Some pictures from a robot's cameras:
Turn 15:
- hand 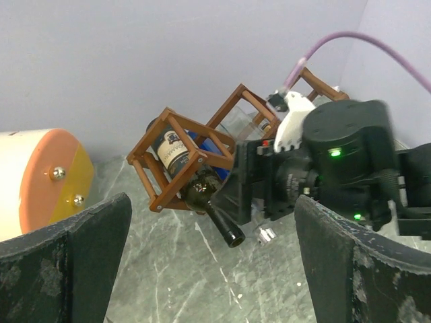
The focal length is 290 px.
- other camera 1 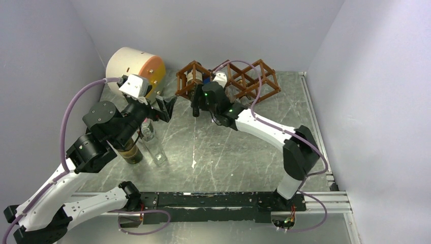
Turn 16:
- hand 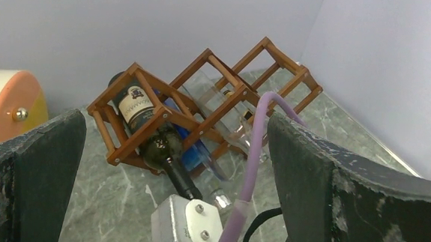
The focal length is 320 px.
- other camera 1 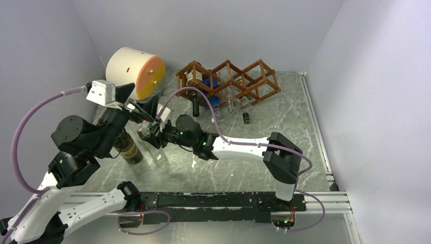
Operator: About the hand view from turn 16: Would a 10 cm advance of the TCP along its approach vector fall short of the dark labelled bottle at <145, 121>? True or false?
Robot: True
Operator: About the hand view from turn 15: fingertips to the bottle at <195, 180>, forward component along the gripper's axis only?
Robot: About 19.6 cm
